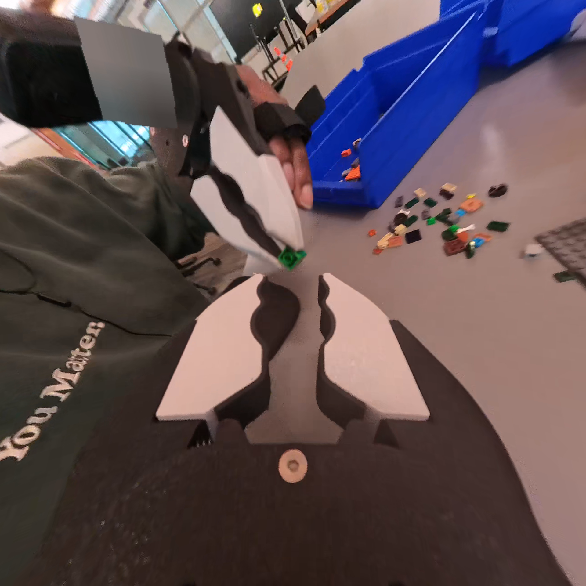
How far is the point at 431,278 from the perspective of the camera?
0.828 ft

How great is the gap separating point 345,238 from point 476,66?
0.315m

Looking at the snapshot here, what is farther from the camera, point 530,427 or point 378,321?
point 530,427

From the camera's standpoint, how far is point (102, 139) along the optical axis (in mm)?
4366

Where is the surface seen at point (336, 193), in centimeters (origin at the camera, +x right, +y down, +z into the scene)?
(6.6, -15.0, 36.9)

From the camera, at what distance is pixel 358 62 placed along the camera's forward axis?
72.0 cm

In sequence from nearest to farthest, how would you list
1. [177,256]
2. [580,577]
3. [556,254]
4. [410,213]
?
[580,577] < [556,254] < [410,213] < [177,256]

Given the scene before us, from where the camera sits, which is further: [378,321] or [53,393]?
[53,393]

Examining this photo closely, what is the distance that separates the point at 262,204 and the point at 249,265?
33.3 centimetres

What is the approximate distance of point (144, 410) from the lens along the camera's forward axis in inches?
2.50

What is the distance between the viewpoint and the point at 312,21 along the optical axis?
218.3cm

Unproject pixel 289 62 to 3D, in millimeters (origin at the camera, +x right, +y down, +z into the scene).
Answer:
(-56, -4013, 4279)

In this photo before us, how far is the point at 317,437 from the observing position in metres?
0.225

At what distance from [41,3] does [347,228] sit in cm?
635.2

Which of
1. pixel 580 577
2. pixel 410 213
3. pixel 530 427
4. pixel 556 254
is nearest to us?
pixel 580 577

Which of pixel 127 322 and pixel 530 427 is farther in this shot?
pixel 127 322

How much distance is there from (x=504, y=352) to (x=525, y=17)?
0.440 metres

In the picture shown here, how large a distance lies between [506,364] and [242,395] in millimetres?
207

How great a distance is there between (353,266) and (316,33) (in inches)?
114.72

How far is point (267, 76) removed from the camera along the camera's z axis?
15.804ft

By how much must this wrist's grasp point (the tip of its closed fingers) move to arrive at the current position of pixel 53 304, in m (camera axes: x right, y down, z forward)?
(-0.234, 0.020, 0.096)

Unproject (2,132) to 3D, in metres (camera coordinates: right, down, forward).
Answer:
(-4.231, -2.343, 3.586)

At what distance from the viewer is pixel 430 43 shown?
39.0 centimetres

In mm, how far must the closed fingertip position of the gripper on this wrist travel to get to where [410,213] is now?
252

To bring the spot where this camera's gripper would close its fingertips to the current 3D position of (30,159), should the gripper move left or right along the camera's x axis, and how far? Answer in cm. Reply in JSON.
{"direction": "left", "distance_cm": 35.4}

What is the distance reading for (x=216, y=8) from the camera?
4.093 meters

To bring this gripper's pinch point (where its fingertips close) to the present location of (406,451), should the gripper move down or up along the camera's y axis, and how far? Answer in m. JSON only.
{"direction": "down", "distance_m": 0.044}
